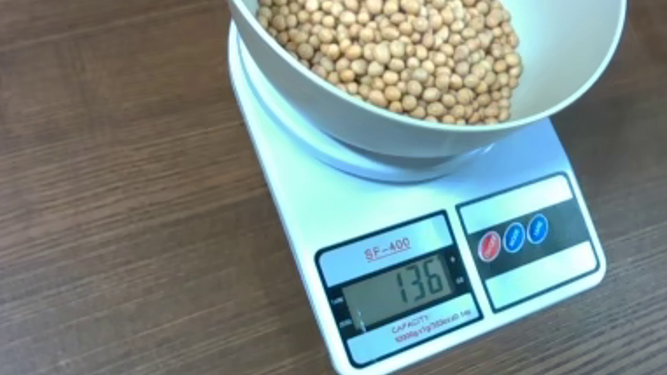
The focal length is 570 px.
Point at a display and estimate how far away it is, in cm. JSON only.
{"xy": [414, 283], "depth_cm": 26.3}
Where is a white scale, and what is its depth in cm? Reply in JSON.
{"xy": [445, 244], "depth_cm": 27.1}
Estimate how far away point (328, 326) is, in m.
0.25
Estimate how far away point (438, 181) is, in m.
0.28
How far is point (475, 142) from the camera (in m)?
0.21
